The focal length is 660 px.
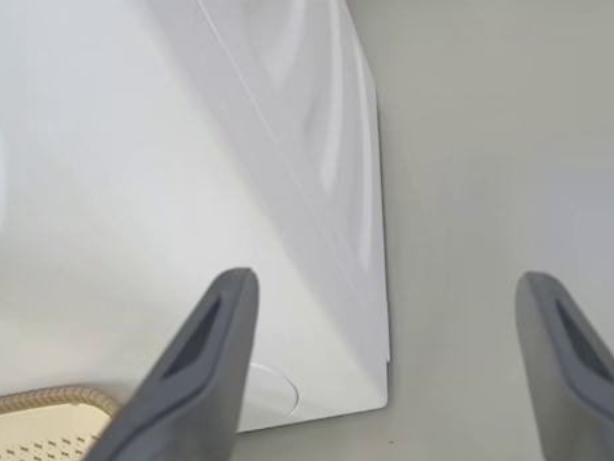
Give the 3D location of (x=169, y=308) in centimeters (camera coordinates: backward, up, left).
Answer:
(-37.8, -4.3, 7.6)

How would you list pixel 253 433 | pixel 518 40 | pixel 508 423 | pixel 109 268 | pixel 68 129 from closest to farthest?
1. pixel 68 129
2. pixel 109 268
3. pixel 508 423
4. pixel 253 433
5. pixel 518 40

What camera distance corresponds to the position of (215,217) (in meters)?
0.32

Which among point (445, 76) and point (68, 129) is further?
point (445, 76)

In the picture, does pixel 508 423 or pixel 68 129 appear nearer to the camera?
pixel 68 129

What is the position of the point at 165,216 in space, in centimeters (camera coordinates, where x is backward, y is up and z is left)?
(-32.2, 0.7, 6.8)

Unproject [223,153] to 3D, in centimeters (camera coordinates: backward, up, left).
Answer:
(-29.1, 3.4, 3.7)

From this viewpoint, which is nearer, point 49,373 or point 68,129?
point 68,129

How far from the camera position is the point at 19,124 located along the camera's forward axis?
0.932 ft

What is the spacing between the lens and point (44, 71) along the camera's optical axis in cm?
26.3

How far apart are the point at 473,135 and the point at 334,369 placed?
303 millimetres

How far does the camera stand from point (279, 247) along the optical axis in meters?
0.34

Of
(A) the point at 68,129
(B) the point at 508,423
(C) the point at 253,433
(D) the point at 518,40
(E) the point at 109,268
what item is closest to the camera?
(A) the point at 68,129

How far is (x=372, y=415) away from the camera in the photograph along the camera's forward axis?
0.48 metres

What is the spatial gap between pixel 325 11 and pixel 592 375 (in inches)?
18.78

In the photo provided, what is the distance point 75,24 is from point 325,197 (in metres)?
0.20

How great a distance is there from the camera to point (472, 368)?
46.8 centimetres

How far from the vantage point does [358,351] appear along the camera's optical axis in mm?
415

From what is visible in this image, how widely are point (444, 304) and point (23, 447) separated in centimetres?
32.2

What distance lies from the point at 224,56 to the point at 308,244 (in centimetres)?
11.5

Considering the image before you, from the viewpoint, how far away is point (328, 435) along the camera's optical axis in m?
0.48

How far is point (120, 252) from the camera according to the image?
344mm

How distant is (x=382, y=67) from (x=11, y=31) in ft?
1.82
